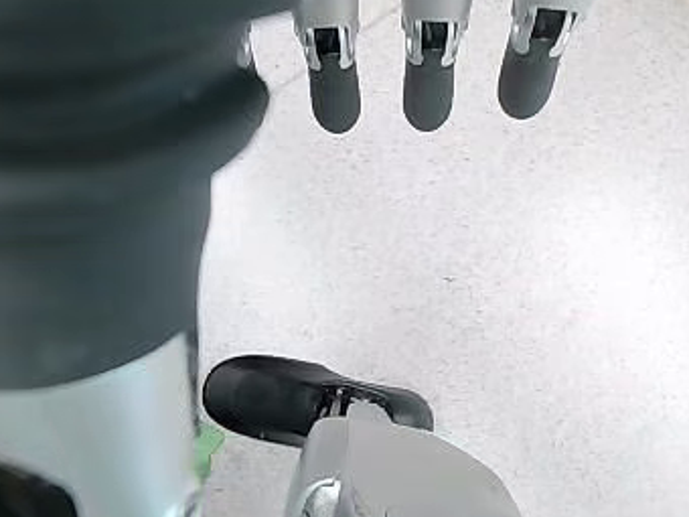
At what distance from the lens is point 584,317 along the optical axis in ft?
1.838

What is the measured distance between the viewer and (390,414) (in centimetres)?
49.5

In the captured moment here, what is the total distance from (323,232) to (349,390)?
0.502ft

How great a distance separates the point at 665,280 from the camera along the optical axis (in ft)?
1.857

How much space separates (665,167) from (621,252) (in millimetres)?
92

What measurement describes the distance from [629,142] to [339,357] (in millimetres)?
332

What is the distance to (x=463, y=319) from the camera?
561 mm

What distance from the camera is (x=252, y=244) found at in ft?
1.897

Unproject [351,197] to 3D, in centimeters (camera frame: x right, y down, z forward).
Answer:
(0.6, -5.6, 58.8)

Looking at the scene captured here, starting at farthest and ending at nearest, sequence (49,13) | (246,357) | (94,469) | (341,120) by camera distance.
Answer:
(246,357) > (341,120) > (94,469) > (49,13)

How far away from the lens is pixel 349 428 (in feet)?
1.086

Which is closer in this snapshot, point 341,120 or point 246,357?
point 341,120

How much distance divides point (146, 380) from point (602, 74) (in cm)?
63.0

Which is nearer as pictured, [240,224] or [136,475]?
[136,475]

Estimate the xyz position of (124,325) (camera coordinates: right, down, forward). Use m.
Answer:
(-0.023, 0.007, 0.067)

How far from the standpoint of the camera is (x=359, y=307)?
0.564m

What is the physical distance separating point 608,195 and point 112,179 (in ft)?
1.936

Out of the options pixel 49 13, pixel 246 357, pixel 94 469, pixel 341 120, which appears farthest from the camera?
pixel 246 357

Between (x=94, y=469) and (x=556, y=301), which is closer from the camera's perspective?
(x=94, y=469)

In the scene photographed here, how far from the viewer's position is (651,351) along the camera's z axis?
553mm

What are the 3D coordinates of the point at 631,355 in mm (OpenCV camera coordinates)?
(247, 84, 552)

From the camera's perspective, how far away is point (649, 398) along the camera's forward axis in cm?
54.5
